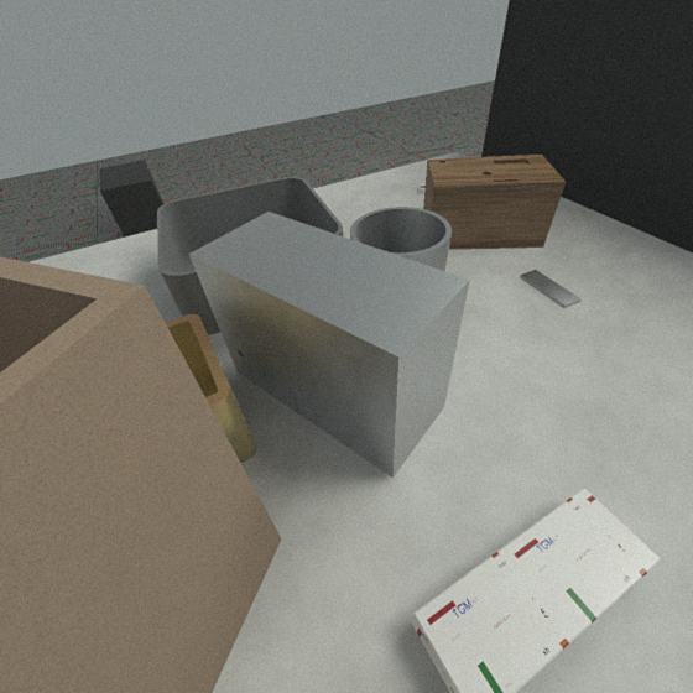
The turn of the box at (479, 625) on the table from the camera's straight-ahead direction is 65°.
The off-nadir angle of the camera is 45°.
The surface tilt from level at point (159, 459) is 90°.
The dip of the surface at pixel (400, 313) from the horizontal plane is 0°.
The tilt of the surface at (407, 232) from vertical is 1°.
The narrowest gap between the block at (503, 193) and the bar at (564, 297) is 0.054 meters.
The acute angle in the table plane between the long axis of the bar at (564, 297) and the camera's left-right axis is 65°.
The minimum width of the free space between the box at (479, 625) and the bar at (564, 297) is 0.208 meters.
